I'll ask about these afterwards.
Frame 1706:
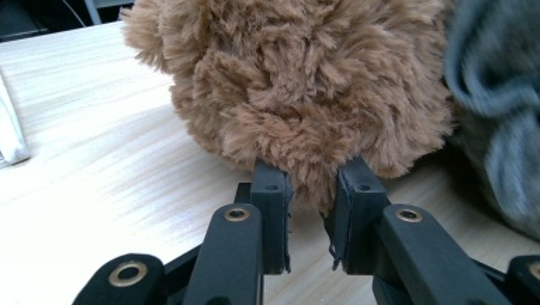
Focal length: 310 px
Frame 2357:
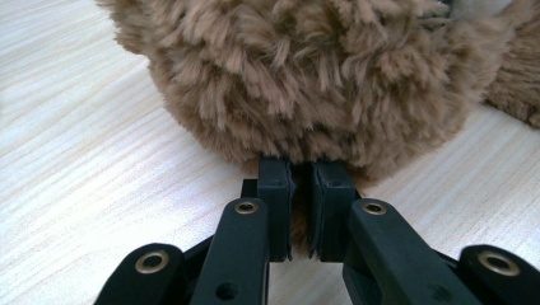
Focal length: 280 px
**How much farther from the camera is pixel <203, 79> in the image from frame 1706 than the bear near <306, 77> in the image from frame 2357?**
0.024 m

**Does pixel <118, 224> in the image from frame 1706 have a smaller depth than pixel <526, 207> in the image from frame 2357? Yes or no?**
No

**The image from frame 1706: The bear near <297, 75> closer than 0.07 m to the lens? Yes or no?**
No

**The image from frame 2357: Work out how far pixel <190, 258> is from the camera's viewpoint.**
~0.062 m

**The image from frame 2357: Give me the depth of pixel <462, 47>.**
~0.068 m

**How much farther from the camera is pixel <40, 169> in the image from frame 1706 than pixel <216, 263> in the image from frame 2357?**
0.127 m

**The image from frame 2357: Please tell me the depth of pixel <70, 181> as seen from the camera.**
~0.131 m

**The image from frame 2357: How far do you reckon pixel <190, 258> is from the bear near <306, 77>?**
~0.052 m

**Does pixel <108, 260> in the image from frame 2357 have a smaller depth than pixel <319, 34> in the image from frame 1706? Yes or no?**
No

